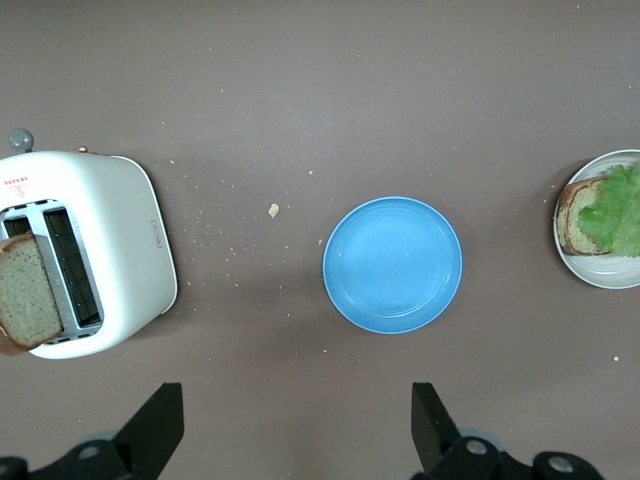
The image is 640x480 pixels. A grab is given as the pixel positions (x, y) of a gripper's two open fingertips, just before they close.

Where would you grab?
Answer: [[399, 256], [444, 213]]

